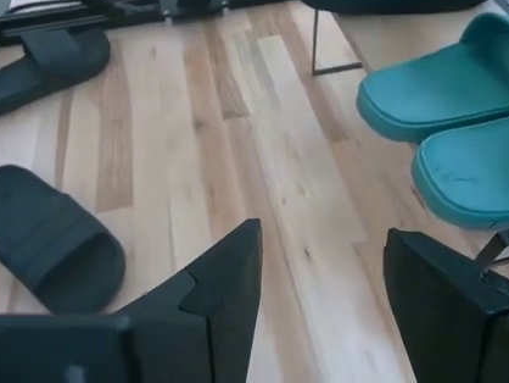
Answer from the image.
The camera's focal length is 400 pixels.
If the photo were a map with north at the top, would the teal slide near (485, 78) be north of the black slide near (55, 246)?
yes
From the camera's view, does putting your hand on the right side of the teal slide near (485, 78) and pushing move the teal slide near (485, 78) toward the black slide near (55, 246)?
yes
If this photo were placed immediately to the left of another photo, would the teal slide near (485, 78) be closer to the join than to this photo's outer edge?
yes
